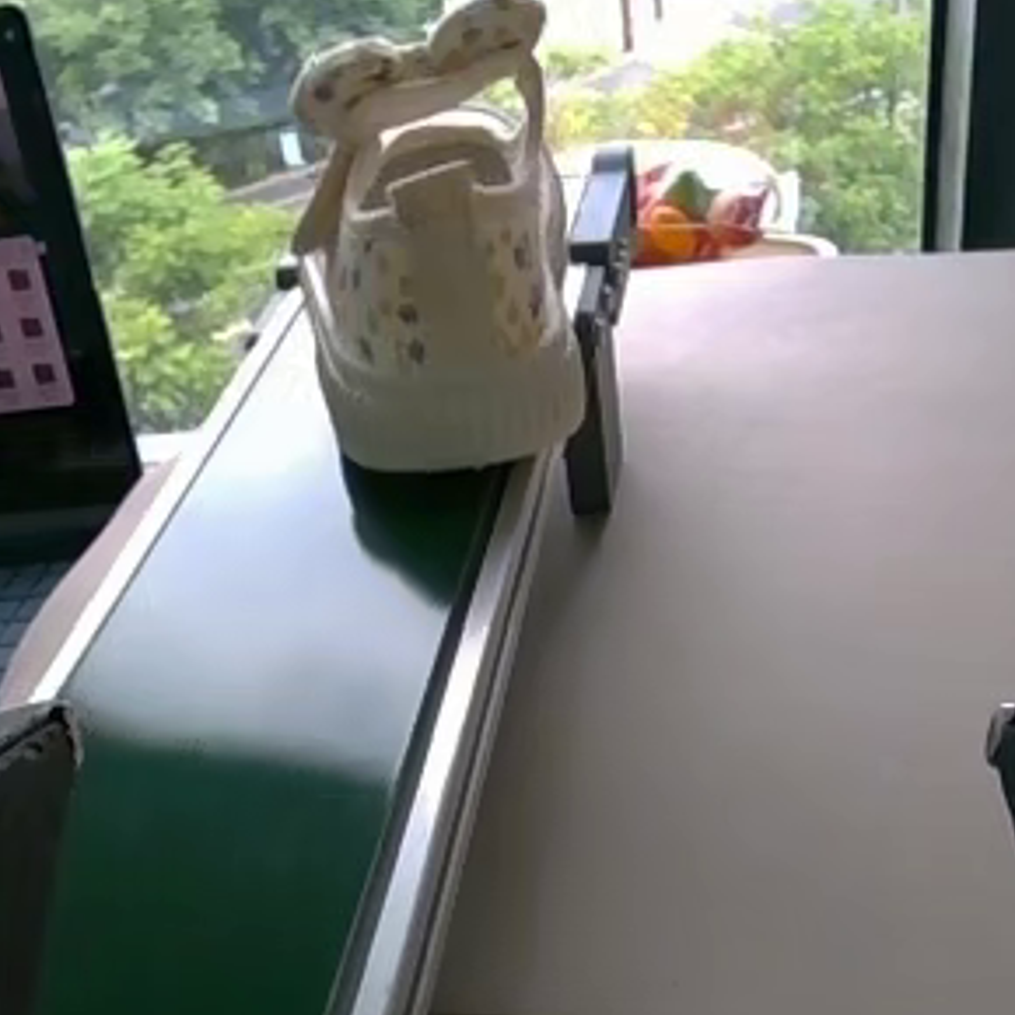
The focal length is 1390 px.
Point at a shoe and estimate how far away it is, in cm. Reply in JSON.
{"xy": [432, 243], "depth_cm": 32.4}
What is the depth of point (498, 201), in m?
0.32
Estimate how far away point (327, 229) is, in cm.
34.9
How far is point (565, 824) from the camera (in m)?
0.32
